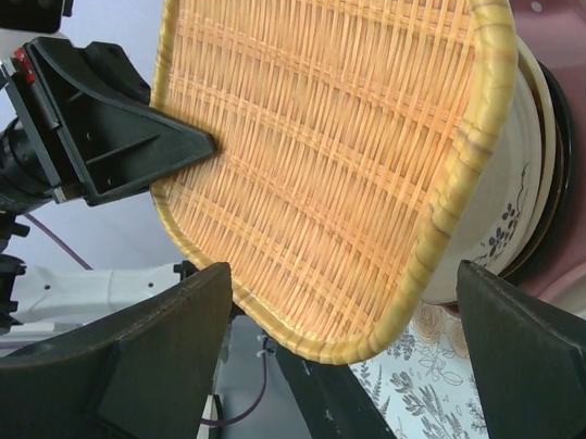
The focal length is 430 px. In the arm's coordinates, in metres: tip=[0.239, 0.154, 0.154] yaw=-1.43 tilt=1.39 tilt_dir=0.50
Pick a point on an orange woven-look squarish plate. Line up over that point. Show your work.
Orange woven-look squarish plate: pixel (346, 75)
Going straight down, the gripper lands at: (425, 277)
Error right in the image ≈ -0.006 m
Error up in the image ≈ 0.085 m
Image right, in the arm's axes = (cos(yaw), sin(yaw)) = (cos(-1.43), sin(-1.43)) = (0.140, -0.990)
Image up, in the arm's axes = (-sin(yaw), cos(yaw)) = (0.990, 0.140)
Move = error right × image right + error up × image up = -0.006 × (0.140, -0.990) + 0.085 × (0.990, 0.140) = (0.083, 0.018) m
Target = tip + move = (0.239, 0.154) + (0.083, 0.018) = (0.322, 0.172) m
Distance to move = √(0.083² + 0.018²) = 0.085 m
Lined up already (within 0.02 m)? 0.085 ≥ 0.02, so no
